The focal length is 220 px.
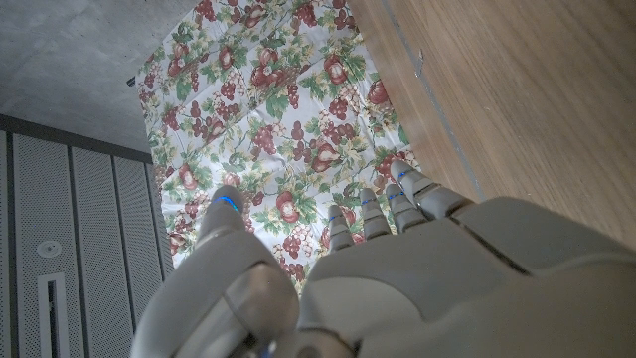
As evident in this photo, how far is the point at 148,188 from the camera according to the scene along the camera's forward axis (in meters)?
1.491

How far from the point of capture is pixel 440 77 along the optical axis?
0.280 meters

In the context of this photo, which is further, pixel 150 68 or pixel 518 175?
pixel 150 68

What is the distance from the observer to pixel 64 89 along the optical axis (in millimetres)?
992

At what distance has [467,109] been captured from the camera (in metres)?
0.247

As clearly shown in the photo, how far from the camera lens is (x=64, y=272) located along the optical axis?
1003mm

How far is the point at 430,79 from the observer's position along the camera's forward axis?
30.9cm

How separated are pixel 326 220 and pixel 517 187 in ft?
1.471

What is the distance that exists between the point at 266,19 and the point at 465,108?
2.583ft

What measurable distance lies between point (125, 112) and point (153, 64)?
19.21 inches

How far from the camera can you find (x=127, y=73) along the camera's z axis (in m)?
1.025

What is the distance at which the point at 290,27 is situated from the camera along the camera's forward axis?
0.744 m

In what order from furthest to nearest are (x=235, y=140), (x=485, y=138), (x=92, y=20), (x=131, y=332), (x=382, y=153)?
(x=131, y=332) > (x=92, y=20) > (x=235, y=140) > (x=382, y=153) > (x=485, y=138)

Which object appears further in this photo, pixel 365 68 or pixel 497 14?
pixel 365 68

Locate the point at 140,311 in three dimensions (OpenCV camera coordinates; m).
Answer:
(-0.966, 0.606, 1.193)

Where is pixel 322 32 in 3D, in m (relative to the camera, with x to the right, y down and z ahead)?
(0.011, -0.480, 0.730)

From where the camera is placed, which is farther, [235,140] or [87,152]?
[87,152]

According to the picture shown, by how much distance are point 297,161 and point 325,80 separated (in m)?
0.244

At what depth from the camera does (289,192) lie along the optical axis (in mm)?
655

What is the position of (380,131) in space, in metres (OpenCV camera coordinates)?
(0.172, -0.151, 0.620)

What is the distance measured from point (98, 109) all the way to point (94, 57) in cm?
32.3

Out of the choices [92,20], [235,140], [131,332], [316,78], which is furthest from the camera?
[131,332]

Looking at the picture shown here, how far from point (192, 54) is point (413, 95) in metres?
0.870
